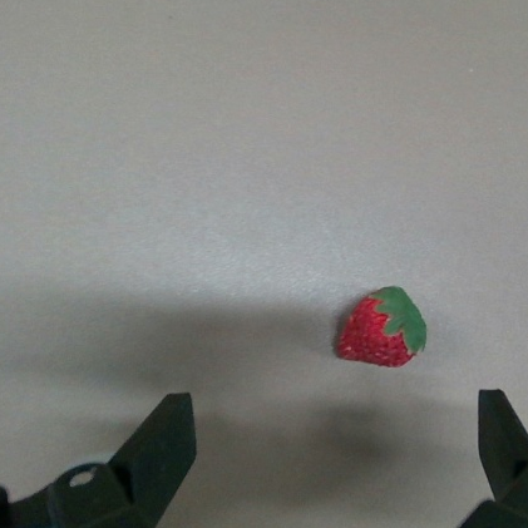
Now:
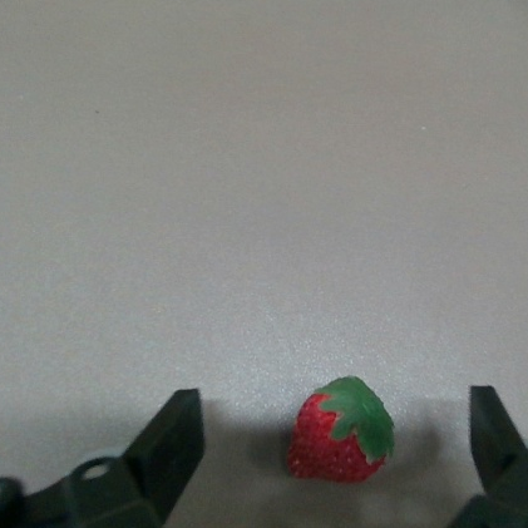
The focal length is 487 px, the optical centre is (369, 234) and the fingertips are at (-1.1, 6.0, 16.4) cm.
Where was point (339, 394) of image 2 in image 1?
[389, 300]
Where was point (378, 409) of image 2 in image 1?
[417, 315]
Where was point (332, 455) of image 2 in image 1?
[381, 346]
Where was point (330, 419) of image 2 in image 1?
[382, 319]
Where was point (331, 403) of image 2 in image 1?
[384, 307]
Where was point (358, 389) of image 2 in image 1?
[403, 298]
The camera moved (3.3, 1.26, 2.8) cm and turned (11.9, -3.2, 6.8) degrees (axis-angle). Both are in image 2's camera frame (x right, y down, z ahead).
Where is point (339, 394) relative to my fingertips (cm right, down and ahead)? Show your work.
In image 1: (389, 300)
Lens distortion: small
Without the rotation = (389, 300) rotated by (-11.9, 3.2, -6.8) degrees = (432, 403)
Disparity in x = 432 - 339 = 93 px
Pixels from centre = 432 - 369 = 63 px
Depth = (focal length * move right - pixels from centre * move ahead) / disparity = (487 * 3.3 - 63 * 2.8) / 93 = (1607.1 - 176.4) / 93 = 1430.7 / 93 = 15.4 cm
Right of the camera = (x - centre x) * depth / focal length = (339 - 369) * 15.4 / 487 = -0.9 cm
Down from the camera = (y - centre y) * depth / focal length = (394 - 234) * 15.4 / 487 = 5.1 cm
Offset = (right, down, depth) - fingertips = (-0.9, 5.1, 15.4) - (-1.1, 6.0, 16.4) = (0.2, -0.9, -1.0) cm
Between the fingers? yes
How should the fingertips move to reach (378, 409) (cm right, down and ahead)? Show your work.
In image 1: (417, 315)
Lens distortion: small
Without the rotation = (417, 315) rotated by (-11.9, 3.2, -6.8) degrees = (464, 417)
Disparity in x = 464 - 378 = 86 px
Pixels from centre = 464 - 369 = 95 px
Depth = (focal length * move right - pixels from centre * move ahead) / disparity = (487 * 3.3 - 95 * 2.8) / 86 = (1607.1 - 266) / 86 = 1341.1 / 86 = 15.6 cm
Right of the camera = (x - centre x) * depth / focal length = (378 - 369) * 15.6 / 487 = 0.3 cm
Down from the camera = (y - centre y) * depth / focal length = (409 - 234) * 15.6 / 487 = 5.6 cm
Offset = (right, down, depth) - fingertips = (0.3, 5.6, 15.6) - (-1.1, 6.0, 16.4) = (1.4, -0.4, -0.8) cm
Between the fingers? yes
